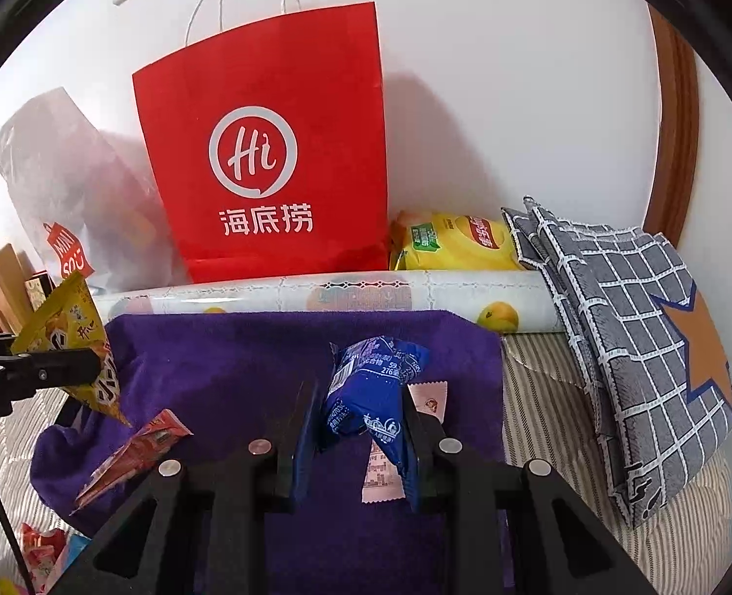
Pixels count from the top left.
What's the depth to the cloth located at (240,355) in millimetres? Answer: 239 millimeters
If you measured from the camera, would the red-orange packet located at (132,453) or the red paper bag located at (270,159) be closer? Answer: the red-orange packet
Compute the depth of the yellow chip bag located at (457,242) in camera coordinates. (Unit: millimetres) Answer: 300 millimeters
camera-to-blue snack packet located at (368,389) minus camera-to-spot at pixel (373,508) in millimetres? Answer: -52 millimeters
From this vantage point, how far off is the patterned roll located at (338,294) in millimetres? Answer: 242 millimeters
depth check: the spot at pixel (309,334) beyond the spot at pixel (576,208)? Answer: no
